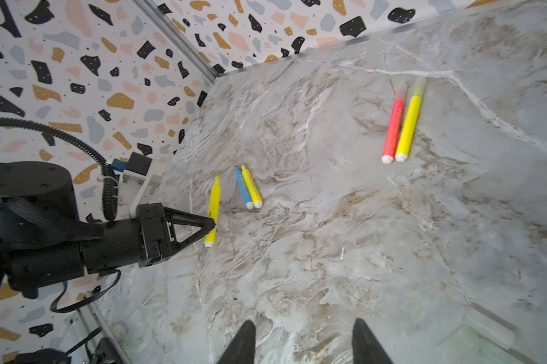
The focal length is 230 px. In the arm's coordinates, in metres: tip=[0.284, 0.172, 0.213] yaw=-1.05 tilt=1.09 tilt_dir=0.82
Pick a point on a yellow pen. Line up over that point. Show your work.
Yellow pen: pixel (420, 83)
Spot straight below the gripper: (394, 340)
Error right in the image: about 0.105 m
Error up in the image: about 0.308 m
Image right, in the arm's axes = (cos(yaw), sin(yaw)) = (cos(-1.05), sin(-1.05)) = (0.498, -0.867)
Image up, in the arm's axes = (-sin(yaw), cos(yaw)) = (0.867, 0.498)
Move = error right * image right + error up * image up = 0.105 * (0.498, -0.867) + 0.308 * (0.867, 0.498) = (0.319, 0.062) m
Goal = tip + move = (0.284, 0.172) + (0.319, 0.062) = (0.603, 0.234) m
Distance to move = sqrt(0.319^2 + 0.062^2) = 0.325 m
Lined up to begin with (within 0.02 m)? 0.325 >= 0.02, so no
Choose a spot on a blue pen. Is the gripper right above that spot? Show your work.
Blue pen: pixel (239, 174)
Spot straight below the gripper: (394, 340)
Error right in the image: about -0.245 m
Error up in the image: about 0.284 m
Image right, in the arm's axes = (cos(yaw), sin(yaw)) = (cos(-1.05), sin(-1.05)) = (0.498, -0.867)
Image up, in the arm's axes = (-sin(yaw), cos(yaw)) = (0.867, 0.498)
Move = error right * image right + error up * image up = -0.245 * (0.498, -0.867) + 0.284 * (0.867, 0.498) = (0.124, 0.354) m
Goal = tip + move = (0.284, 0.172) + (0.124, 0.354) = (0.408, 0.526) m
Distance to move = sqrt(0.124^2 + 0.354^2) = 0.375 m
Lined up (within 0.02 m)? 0.375 >= 0.02, so no
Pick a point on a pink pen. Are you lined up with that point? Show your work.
Pink pen: pixel (397, 109)
Spot straight below the gripper: (394, 340)
Error right in the image: about 0.067 m
Error up in the image: about 0.280 m
Image right, in the arm's axes = (cos(yaw), sin(yaw)) = (cos(-1.05), sin(-1.05)) = (0.498, -0.867)
Image up, in the arm's axes = (-sin(yaw), cos(yaw)) = (0.867, 0.498)
Move = error right * image right + error up * image up = 0.067 * (0.498, -0.867) + 0.280 * (0.867, 0.498) = (0.276, 0.081) m
Goal = tip + move = (0.284, 0.172) + (0.276, 0.081) = (0.560, 0.253) m
Distance to move = sqrt(0.276^2 + 0.081^2) = 0.288 m
Lined up (within 0.02 m)? 0.288 >= 0.02, so no
